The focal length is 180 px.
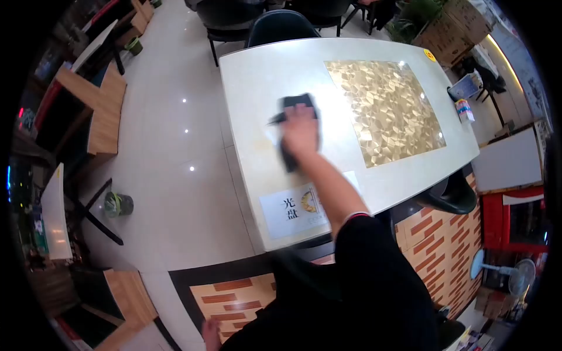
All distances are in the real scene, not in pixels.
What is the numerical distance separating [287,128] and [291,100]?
0.103m

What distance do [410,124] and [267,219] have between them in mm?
615

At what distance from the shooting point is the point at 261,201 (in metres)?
0.487

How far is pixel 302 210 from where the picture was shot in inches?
18.98

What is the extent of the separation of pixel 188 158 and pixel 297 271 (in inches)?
47.43

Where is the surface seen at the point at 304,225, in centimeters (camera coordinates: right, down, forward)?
(6.1, 12.7, 47.7)

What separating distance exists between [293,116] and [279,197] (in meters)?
0.230

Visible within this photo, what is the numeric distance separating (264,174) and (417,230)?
60.66 inches

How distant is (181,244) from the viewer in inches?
55.00

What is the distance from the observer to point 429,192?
2.009ft

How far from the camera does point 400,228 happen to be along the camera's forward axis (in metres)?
1.241

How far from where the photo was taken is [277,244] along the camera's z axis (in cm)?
46.7

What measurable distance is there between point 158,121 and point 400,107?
1.612m

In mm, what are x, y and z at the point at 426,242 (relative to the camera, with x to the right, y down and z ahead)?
(1356, 600, 1207)

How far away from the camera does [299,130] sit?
46.9 centimetres

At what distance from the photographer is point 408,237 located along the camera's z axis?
4.027ft

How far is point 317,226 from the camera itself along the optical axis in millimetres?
475

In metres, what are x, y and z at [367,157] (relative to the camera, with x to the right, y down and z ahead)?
(0.258, -0.065, 0.502)
